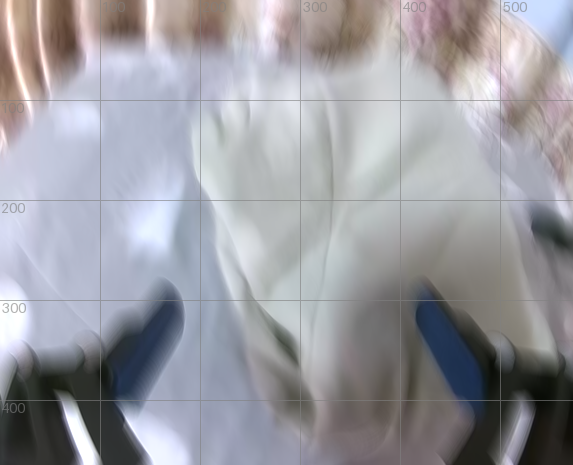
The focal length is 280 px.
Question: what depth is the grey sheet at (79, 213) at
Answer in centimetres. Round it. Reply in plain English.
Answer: The grey sheet at (79, 213) sits about 18 cm away.

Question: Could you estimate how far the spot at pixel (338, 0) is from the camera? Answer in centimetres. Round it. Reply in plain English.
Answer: Approximately 34 cm.

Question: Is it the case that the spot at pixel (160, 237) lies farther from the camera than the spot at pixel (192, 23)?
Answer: No.

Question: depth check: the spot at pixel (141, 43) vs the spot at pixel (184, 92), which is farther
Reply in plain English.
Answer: The spot at pixel (141, 43) is deeper.

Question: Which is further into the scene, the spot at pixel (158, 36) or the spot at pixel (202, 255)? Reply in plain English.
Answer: The spot at pixel (158, 36), it's more distant.

